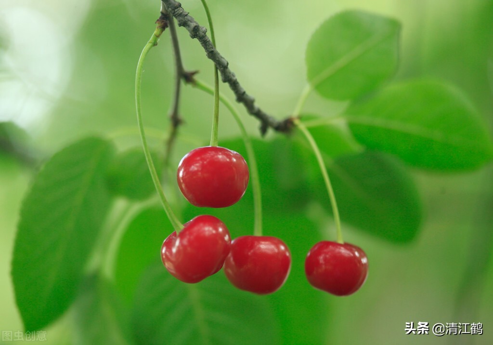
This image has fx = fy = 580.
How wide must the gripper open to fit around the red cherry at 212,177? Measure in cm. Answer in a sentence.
A grasp on the red cherry at 212,177 requires a jaw opening of about 1.9 centimetres.
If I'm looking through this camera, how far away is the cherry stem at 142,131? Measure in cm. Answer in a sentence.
Relative to the camera, the cherry stem at 142,131 sits at a depth of 16.0 centimetres.
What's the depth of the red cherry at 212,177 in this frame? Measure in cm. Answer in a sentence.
From the viewpoint of this photo, the red cherry at 212,177 is 14.8 centimetres away.
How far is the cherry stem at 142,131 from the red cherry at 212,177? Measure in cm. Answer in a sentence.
distance from the cherry stem at 142,131 to the red cherry at 212,177 is roughly 2.6 centimetres
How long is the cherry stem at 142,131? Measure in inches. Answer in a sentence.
From one end to the other, the cherry stem at 142,131 is roughly 2.2 inches.
